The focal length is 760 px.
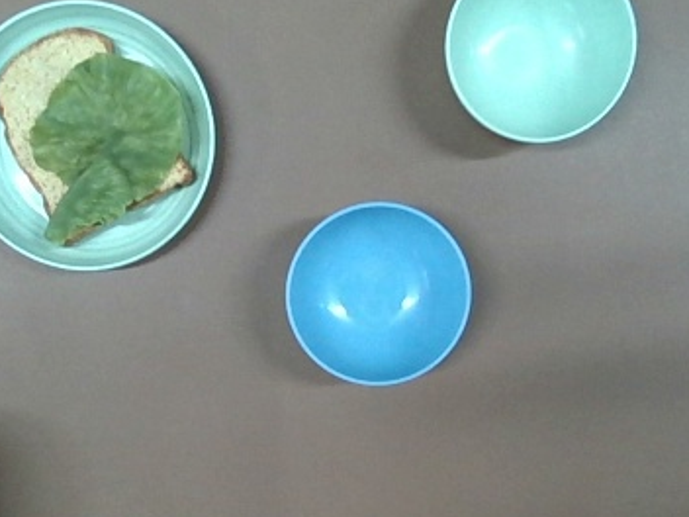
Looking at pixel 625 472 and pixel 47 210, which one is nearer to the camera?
pixel 47 210

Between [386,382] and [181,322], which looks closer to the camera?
[386,382]

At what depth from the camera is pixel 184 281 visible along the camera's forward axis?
605mm

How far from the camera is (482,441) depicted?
62.3cm

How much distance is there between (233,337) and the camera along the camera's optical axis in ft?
2.00

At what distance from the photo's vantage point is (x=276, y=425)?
2.015 feet

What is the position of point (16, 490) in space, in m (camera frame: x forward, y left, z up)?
(0.604, 0.274, -0.193)

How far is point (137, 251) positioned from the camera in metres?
0.58

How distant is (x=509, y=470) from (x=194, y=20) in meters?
0.44

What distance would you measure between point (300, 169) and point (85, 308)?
8.09 inches

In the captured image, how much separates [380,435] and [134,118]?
0.32m

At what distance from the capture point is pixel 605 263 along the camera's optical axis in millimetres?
621

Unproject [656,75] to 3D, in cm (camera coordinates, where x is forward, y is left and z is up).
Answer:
(61.6, -24.2, 14.1)

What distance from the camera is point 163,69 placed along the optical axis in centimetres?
59.0

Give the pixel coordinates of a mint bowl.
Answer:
(539, 46)

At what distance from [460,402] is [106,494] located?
0.30 metres

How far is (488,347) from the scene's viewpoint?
62.0 centimetres
